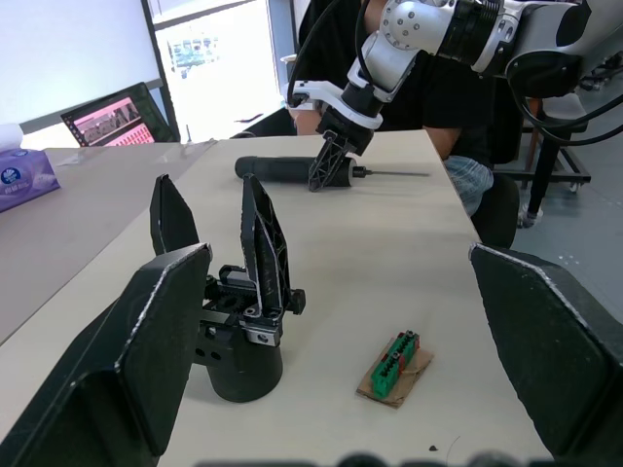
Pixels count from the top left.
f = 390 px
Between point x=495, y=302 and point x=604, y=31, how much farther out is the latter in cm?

18.4 centimetres

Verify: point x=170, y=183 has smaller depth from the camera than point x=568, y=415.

no

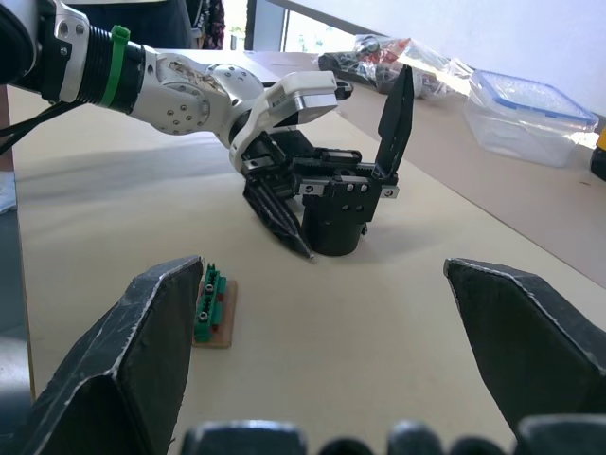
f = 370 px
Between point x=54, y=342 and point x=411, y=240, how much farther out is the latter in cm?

12.5 centimetres

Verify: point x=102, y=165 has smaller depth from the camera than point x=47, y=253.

no

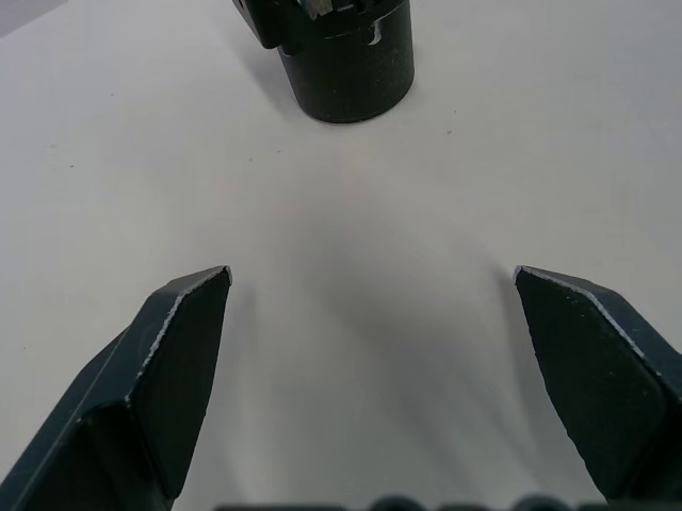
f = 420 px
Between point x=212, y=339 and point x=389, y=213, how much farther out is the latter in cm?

4.2 centimetres

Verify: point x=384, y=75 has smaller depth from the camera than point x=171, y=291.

no

